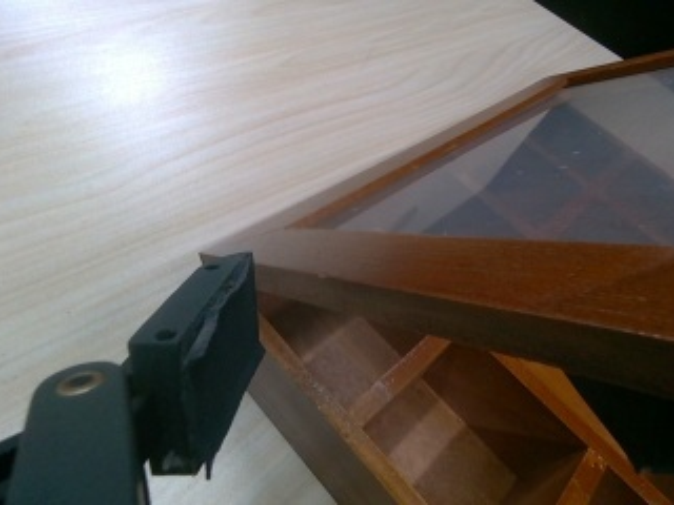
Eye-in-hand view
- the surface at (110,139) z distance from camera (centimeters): 26
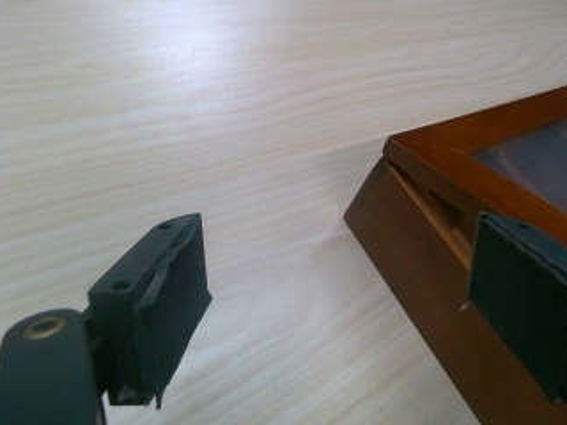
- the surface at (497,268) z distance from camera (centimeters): 9
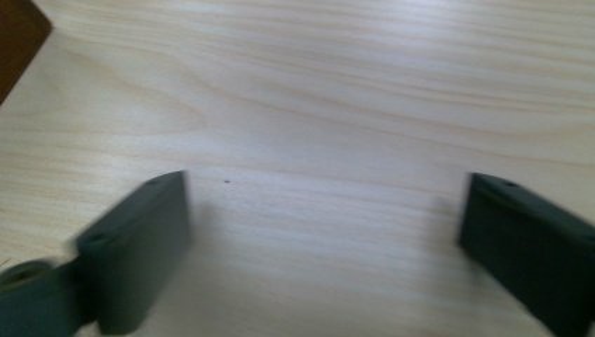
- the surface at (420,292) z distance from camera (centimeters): 10
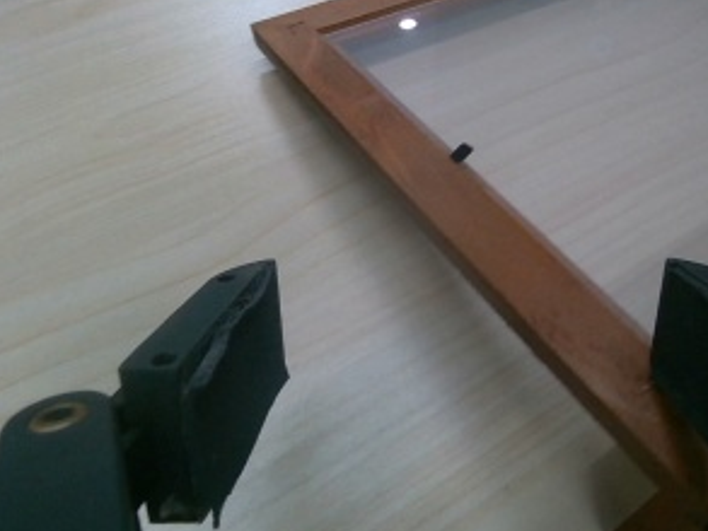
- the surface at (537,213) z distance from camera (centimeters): 17
